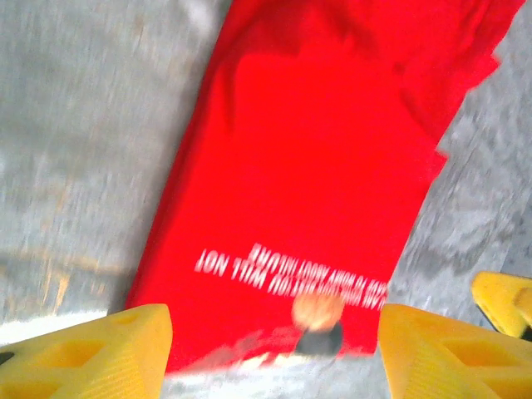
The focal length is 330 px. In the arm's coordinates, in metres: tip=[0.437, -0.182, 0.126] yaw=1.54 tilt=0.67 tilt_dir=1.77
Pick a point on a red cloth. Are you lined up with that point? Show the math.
Red cloth: pixel (307, 160)
Where the gripper would land if it went straight down: (157, 222)
Error right in the picture ~ 0.095 m
Error up in the picture ~ 0.023 m
Picture right, in the arm's axes = (cos(yaw), sin(yaw)) = (cos(1.54), sin(1.54)) = (0.031, 1.000)
Picture up, in the arm's axes = (-sin(yaw), cos(yaw)) = (-1.000, 0.031)
Move = error right * picture right + error up * picture up = 0.095 * (0.031, 1.000) + 0.023 * (-1.000, 0.031) = (-0.020, 0.096) m
Goal = tip + move = (0.437, -0.182) + (-0.020, 0.096) = (0.417, -0.086) m
Length of the move = sqrt((-0.020)**2 + 0.096**2) = 0.098 m
Lined up (within 0.02 m)? 0.098 >= 0.02, so no
